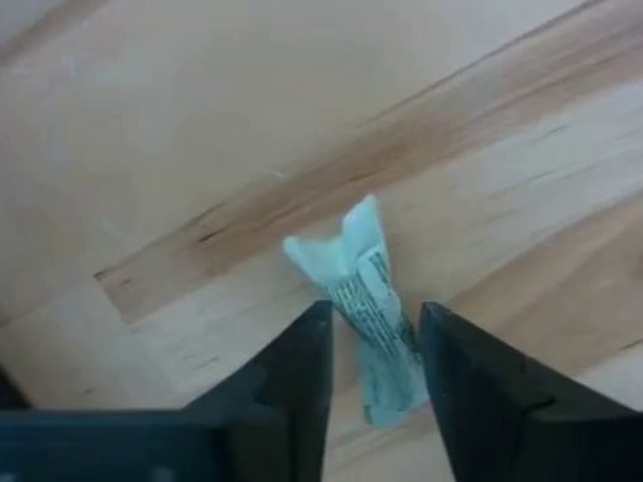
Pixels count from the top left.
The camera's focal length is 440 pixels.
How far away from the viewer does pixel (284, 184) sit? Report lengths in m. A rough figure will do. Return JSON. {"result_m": 0.11}
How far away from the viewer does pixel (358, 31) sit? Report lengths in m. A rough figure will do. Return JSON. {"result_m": 0.10}
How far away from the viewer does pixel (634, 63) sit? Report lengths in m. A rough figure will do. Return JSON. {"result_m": 0.09}
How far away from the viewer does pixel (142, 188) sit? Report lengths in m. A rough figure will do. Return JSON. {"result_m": 0.11}
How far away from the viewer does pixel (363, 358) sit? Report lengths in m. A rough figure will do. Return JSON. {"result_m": 0.11}
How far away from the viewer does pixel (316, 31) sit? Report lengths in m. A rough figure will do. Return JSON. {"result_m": 0.10}
